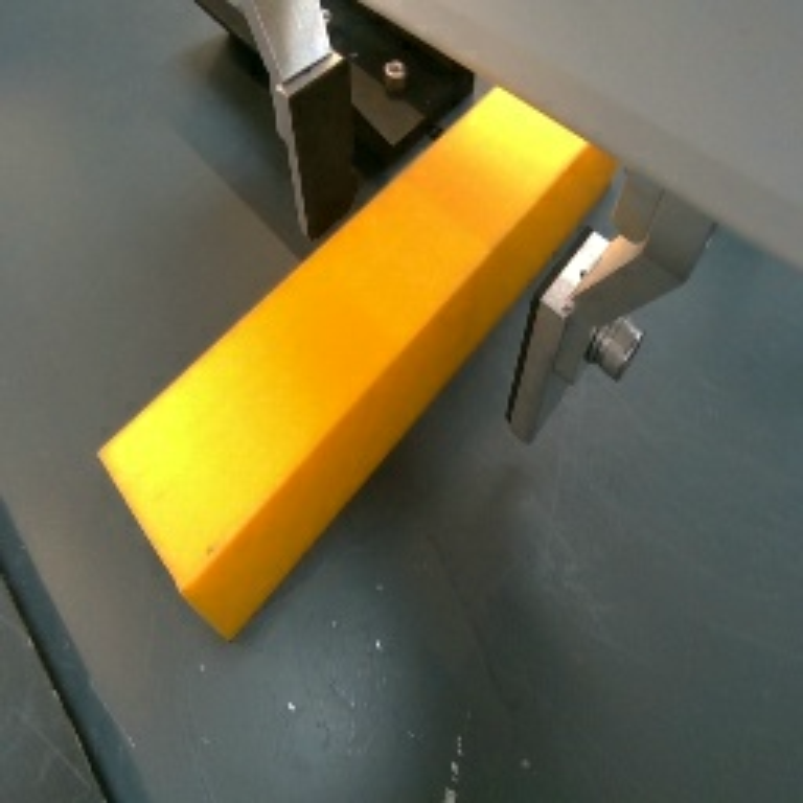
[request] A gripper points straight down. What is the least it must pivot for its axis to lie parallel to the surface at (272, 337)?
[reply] 89 deg
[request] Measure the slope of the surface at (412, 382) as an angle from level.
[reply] 89 deg
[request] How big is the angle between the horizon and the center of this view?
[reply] 58 deg
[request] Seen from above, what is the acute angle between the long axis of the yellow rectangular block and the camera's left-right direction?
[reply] 46 deg
